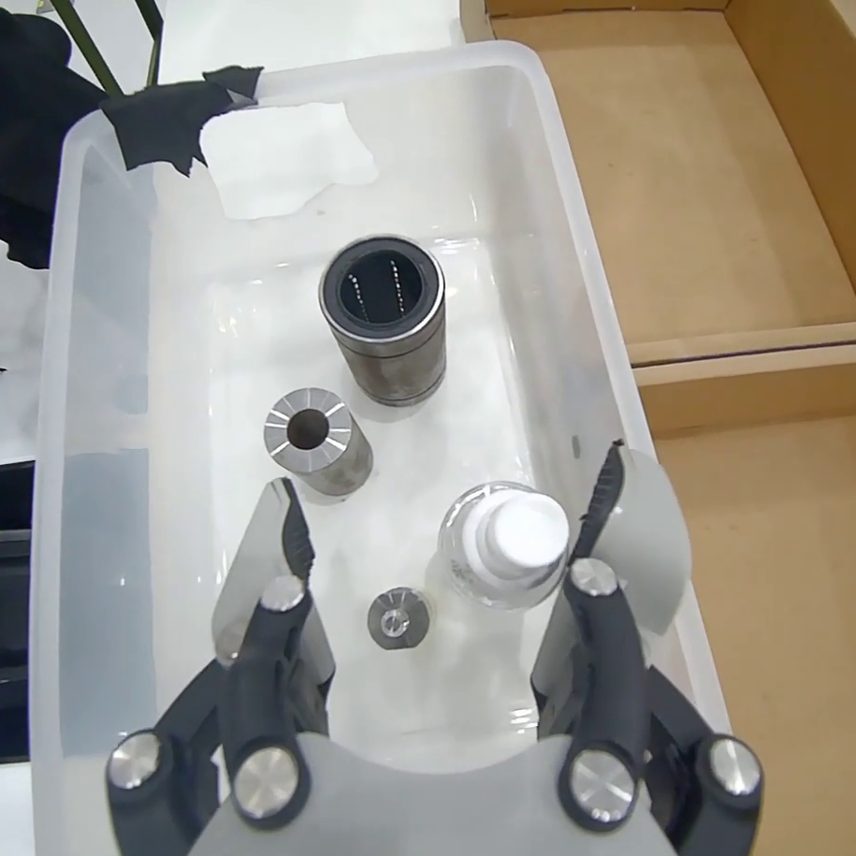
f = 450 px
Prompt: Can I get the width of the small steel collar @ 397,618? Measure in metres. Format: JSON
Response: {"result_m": 0.024}

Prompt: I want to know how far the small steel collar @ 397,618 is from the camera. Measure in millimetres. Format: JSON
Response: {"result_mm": 172}

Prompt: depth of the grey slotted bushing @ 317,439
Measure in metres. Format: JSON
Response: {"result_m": 0.199}

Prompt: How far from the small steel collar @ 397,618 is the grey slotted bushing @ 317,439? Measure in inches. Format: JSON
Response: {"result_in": 3.4}

